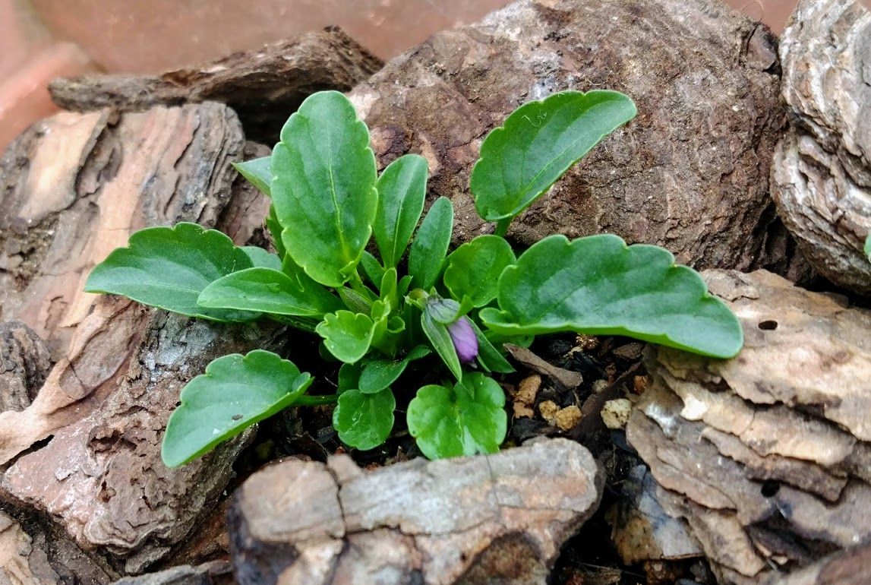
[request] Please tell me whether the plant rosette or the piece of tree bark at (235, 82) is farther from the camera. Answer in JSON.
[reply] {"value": "piece of tree bark"}
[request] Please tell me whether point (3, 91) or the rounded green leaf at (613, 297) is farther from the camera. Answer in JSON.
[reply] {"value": "point (3, 91)"}
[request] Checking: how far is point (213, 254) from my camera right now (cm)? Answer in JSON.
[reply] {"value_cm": 16.0}
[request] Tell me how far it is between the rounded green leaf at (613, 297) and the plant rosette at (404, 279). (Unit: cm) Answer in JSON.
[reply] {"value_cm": 3.3}
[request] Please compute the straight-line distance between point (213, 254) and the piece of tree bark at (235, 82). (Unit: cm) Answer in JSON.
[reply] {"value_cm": 5.9}
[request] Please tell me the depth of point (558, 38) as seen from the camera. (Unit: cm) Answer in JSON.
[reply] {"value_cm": 17.6}
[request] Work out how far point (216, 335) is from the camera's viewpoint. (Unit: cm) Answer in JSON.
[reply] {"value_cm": 16.3}
